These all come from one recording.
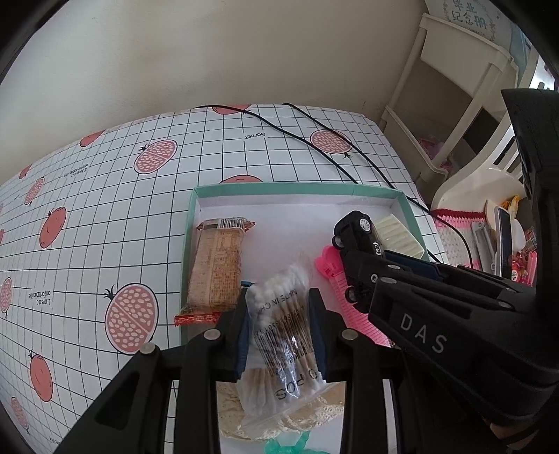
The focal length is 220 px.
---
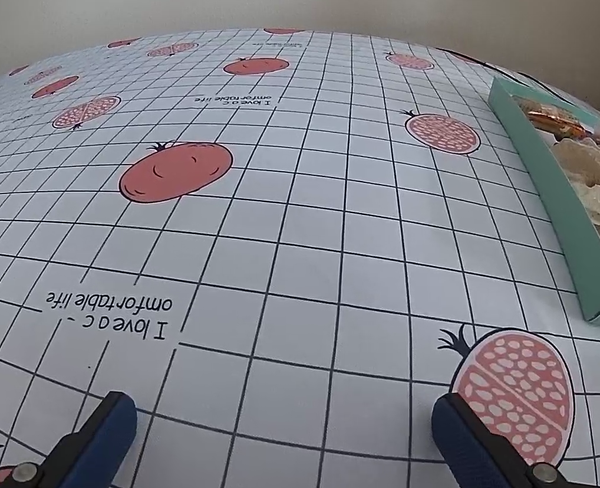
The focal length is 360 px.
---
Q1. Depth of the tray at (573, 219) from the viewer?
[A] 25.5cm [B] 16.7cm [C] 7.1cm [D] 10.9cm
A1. [B] 16.7cm

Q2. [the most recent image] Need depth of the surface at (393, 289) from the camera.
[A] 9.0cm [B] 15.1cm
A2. [B] 15.1cm

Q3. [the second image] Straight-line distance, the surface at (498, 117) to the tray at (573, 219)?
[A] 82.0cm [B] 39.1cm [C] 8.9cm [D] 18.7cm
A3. [D] 18.7cm

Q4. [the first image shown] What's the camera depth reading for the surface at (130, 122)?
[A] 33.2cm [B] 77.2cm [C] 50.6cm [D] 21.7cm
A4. [A] 33.2cm

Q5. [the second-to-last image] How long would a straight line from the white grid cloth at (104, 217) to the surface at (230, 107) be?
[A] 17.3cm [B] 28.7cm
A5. [B] 28.7cm

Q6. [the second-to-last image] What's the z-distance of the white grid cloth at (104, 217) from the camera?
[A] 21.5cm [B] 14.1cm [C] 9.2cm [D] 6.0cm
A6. [A] 21.5cm

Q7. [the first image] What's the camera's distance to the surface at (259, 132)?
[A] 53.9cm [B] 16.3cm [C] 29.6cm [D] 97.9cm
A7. [C] 29.6cm

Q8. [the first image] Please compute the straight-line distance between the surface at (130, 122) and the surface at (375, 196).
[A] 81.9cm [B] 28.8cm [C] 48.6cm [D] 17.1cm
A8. [C] 48.6cm

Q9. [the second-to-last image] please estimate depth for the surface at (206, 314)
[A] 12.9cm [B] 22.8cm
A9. [A] 12.9cm

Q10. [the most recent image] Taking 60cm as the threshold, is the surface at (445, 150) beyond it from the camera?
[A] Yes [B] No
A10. [B] No

